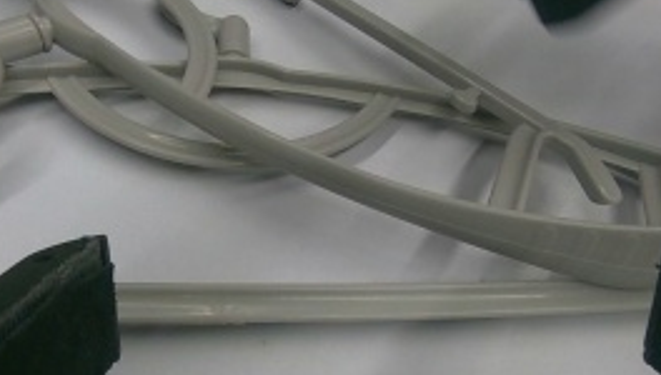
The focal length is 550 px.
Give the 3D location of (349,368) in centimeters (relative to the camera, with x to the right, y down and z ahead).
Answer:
(0.5, 5.1, 14.9)

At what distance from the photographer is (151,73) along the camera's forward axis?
195mm

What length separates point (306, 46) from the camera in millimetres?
241

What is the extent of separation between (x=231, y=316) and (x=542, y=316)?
0.317 ft

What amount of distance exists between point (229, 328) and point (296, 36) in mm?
142

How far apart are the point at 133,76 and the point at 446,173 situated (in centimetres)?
11.8

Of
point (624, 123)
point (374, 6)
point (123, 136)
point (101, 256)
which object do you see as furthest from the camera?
point (374, 6)

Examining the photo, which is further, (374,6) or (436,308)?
(374,6)

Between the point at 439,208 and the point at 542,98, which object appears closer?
the point at 439,208

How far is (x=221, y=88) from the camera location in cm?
21.1

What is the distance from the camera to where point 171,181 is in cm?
18.3

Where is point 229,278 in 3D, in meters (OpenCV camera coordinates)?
(-0.030, 0.028, 0.162)

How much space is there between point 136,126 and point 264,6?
0.330 ft

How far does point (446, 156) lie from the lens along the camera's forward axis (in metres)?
0.210

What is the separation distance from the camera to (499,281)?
176 mm

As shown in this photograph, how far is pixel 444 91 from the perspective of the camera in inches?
9.23

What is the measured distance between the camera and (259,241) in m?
0.173

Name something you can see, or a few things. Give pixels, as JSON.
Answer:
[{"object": "straight hanger bar", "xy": [304, 301]}]
